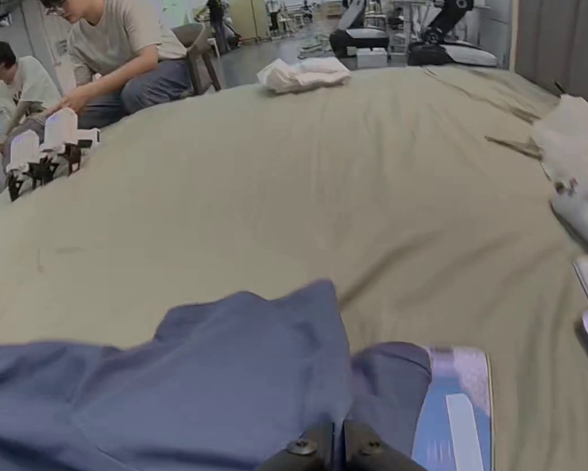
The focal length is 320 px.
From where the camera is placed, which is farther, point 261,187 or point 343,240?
point 261,187

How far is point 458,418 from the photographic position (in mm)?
165

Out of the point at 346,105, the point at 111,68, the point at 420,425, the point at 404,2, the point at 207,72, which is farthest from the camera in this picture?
the point at 404,2

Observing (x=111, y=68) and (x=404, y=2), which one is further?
(x=404, y=2)

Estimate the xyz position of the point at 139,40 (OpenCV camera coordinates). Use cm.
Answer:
(-65.3, -81.1, 111.2)

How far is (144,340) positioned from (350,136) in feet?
1.386

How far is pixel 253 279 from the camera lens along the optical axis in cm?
30.3

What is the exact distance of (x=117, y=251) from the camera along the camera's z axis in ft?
1.305

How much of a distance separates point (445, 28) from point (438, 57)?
324 millimetres

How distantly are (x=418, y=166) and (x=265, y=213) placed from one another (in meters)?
0.212

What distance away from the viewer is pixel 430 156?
1.403 feet

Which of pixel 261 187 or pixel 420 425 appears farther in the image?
pixel 261 187

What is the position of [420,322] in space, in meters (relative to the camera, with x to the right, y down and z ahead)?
(0.098, 0.066, 0.230)

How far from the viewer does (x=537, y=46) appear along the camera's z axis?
25.26 inches

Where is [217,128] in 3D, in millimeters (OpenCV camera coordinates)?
(-170, -234, 682)

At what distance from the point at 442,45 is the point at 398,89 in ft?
6.487

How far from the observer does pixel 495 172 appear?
37.6cm

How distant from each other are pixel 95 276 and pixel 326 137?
0.402m

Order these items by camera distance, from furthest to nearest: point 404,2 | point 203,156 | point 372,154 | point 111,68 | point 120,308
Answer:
point 404,2
point 111,68
point 203,156
point 372,154
point 120,308

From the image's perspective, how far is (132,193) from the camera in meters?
0.521

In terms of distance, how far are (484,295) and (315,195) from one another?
0.228 m

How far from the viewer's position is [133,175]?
0.586 m

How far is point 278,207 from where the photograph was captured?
39.0 cm
